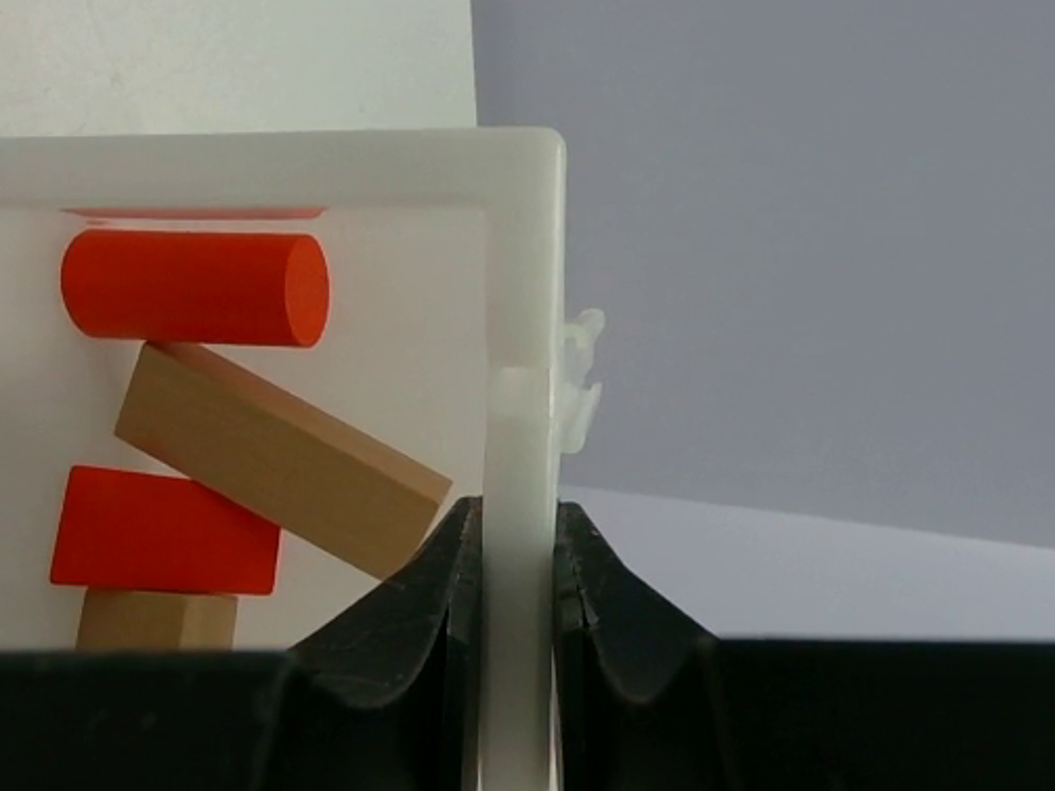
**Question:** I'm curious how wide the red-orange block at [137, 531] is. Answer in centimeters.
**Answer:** Best guess: 2.5cm.

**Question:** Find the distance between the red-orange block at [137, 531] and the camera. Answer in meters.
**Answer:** The red-orange block at [137, 531] sits about 0.183m away.

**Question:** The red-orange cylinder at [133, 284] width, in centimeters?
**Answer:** Maybe 2.3cm.

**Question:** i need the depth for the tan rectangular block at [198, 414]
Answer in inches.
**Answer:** 7.3in from the camera.

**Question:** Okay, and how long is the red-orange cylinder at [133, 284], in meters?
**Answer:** Roughly 0.056m at its longest.

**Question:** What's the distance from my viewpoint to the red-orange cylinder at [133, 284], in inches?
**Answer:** About 6.8in.

